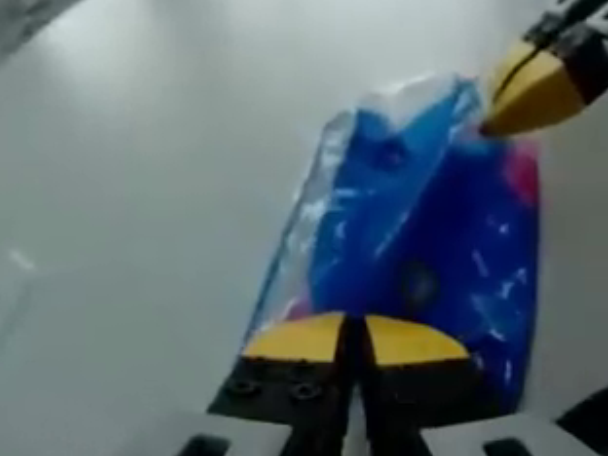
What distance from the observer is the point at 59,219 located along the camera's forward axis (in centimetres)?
24.9

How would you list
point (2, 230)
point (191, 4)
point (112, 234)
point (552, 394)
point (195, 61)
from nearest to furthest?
point (552, 394) → point (112, 234) → point (2, 230) → point (195, 61) → point (191, 4)

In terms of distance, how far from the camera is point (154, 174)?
254mm

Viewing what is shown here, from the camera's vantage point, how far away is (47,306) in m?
0.20

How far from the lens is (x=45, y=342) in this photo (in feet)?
0.62

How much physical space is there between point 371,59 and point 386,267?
200mm

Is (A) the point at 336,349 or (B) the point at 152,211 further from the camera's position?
(B) the point at 152,211

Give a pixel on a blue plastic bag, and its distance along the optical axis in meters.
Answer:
(423, 230), 0.147 meters

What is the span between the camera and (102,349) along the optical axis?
18.0 centimetres

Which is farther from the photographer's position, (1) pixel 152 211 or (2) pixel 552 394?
(1) pixel 152 211

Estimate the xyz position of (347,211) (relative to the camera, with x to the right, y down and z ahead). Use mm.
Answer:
(16, -6, 154)

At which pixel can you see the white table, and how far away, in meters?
(139,114), 0.310 meters

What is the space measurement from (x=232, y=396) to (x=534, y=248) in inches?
5.24

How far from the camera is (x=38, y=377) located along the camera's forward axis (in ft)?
0.57

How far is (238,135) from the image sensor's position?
26.0cm

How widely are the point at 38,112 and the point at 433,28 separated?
0.41 m

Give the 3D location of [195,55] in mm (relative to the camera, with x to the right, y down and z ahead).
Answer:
(-106, -157, 357)

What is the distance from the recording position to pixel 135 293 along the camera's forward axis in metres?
0.20

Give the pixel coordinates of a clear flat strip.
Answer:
[2, 287]
